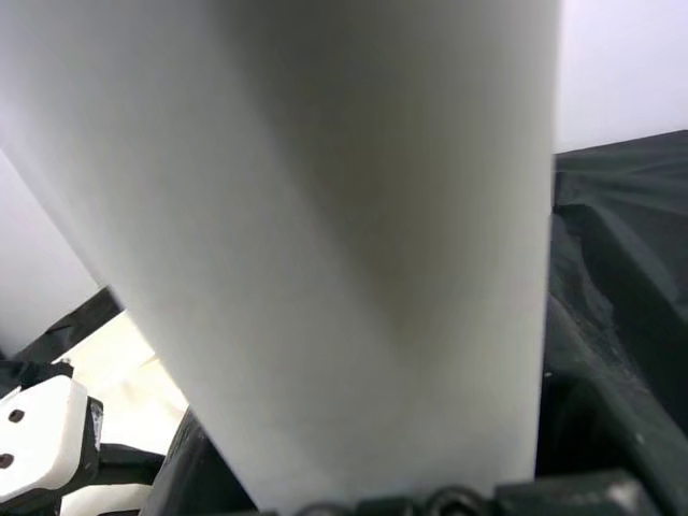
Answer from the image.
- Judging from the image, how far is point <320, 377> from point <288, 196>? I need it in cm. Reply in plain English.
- They're about 2.4 centimetres apart.
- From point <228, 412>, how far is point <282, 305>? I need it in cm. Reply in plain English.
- It comes to 2.2 centimetres.
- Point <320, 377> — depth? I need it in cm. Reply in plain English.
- It's roughly 5.6 centimetres from the lens.
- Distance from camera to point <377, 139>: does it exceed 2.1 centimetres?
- Yes.
